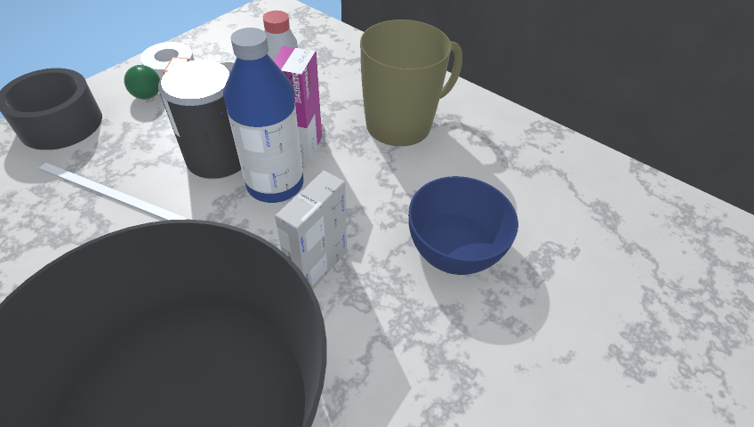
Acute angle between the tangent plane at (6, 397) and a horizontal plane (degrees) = 79°
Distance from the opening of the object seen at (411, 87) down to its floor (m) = 0.11 m
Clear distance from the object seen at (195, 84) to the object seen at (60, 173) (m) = 0.05 m
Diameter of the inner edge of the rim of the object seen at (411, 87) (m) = 0.10 m
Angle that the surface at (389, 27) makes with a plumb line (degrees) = 1°
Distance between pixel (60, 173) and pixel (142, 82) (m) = 0.15 m
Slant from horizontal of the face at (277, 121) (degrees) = 90°
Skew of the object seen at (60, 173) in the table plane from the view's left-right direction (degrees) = 23°
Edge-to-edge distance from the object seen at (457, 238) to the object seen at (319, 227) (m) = 0.06 m
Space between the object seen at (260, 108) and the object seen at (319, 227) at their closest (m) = 0.07 m
